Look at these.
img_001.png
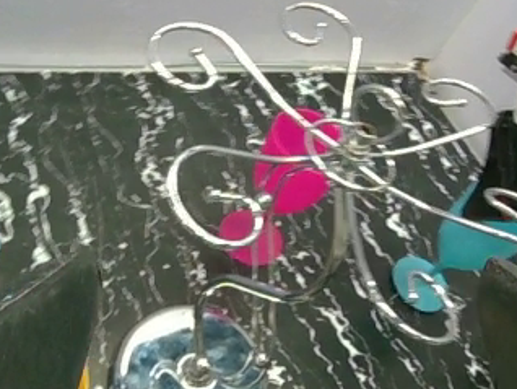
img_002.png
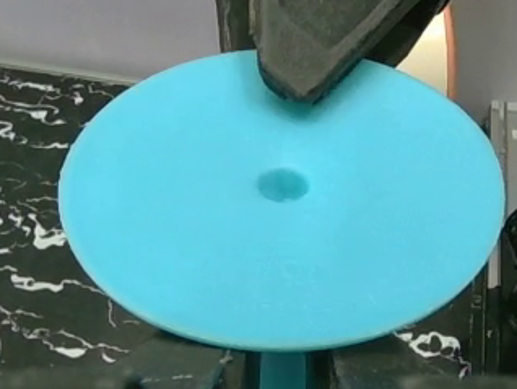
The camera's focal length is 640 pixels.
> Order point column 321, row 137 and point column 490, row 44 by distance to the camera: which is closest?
point column 321, row 137
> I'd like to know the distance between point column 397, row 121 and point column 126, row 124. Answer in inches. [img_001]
16.3
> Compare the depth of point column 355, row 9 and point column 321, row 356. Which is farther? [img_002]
point column 355, row 9
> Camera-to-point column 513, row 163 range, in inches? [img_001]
21.2
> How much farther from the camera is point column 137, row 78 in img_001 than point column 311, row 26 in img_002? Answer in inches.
27.4
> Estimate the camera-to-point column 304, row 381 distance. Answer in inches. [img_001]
24.9
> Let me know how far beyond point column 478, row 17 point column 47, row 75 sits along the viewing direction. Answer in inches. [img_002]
5.5
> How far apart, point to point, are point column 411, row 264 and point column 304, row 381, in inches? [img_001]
9.0
